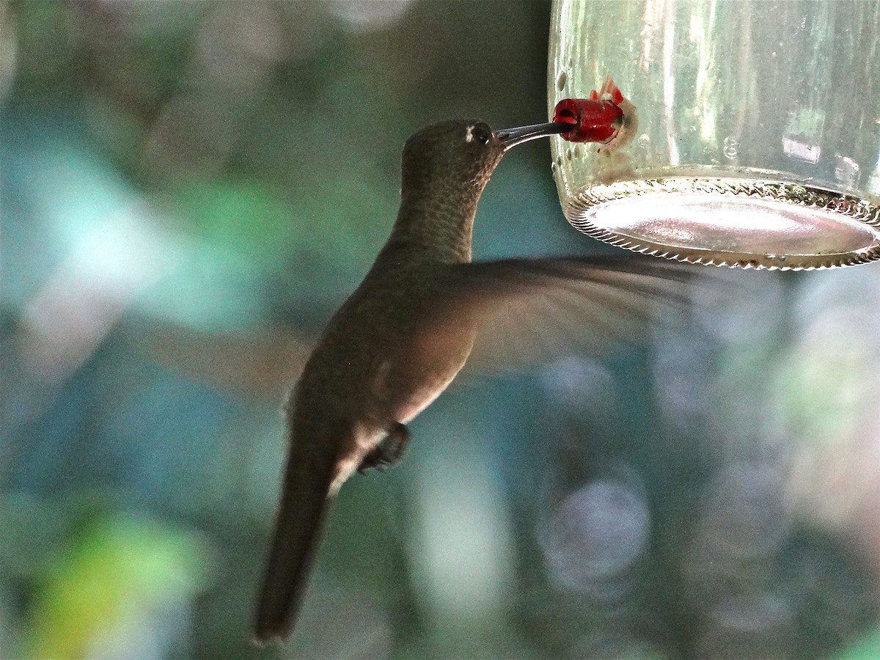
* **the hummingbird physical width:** 2.4 centimeters
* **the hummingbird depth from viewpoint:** 28.1 centimeters
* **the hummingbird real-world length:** 11.2 centimeters
